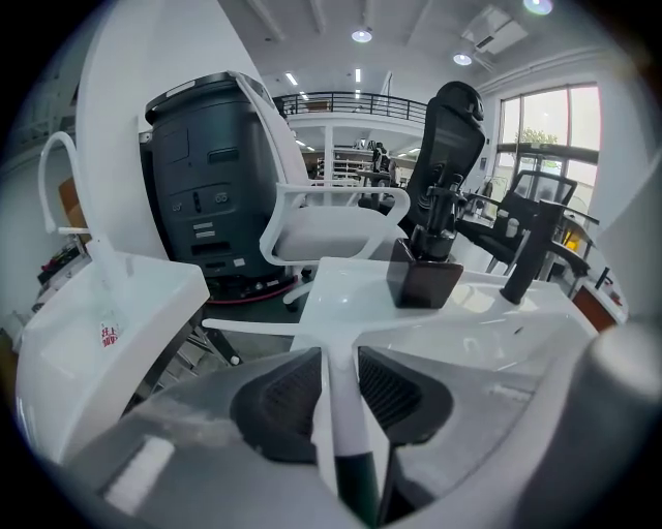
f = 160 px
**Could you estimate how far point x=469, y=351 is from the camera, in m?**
0.130 meters.

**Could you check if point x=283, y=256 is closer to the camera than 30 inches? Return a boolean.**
True

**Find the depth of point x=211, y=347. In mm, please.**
234 millimeters.

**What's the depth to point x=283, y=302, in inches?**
29.8 inches.

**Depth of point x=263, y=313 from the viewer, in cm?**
74.9 centimeters.

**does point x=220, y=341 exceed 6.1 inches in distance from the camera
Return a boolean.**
True

